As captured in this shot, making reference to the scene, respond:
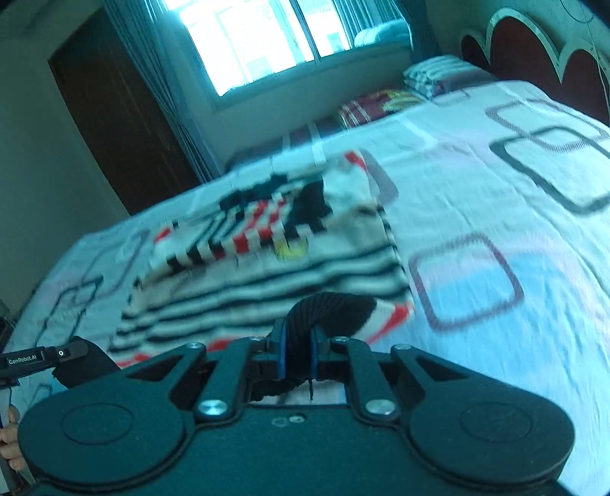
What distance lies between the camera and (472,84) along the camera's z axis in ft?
3.654

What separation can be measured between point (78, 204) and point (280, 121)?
6.001ft

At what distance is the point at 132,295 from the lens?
45.3 cm

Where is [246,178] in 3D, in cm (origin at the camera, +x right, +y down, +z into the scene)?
(-13.2, -20.7, 69.2)

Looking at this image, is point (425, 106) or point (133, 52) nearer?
point (425, 106)

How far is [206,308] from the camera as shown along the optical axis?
36.1 centimetres

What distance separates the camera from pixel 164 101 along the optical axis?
1.683m

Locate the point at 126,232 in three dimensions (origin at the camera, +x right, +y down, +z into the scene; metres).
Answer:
(-0.538, -0.087, 0.766)

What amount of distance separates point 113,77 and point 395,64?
2.268 m

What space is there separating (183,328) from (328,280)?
200 millimetres

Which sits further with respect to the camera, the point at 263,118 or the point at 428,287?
the point at 263,118

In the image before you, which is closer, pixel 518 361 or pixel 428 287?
pixel 518 361

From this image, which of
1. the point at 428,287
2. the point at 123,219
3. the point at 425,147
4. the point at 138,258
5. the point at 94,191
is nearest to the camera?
the point at 428,287

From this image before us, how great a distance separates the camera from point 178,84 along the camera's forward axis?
1665 mm

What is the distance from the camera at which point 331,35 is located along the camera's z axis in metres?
2.423

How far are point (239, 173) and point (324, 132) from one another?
1205 mm

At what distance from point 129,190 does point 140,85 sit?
0.996m

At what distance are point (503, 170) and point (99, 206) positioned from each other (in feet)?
9.006

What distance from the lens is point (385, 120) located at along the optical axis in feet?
2.173

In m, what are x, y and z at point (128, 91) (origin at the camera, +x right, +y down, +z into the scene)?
(-1.391, -1.379, 1.693)

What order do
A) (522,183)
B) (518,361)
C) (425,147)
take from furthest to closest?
(425,147), (522,183), (518,361)

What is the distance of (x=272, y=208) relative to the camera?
488 mm

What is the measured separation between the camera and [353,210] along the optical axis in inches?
15.11
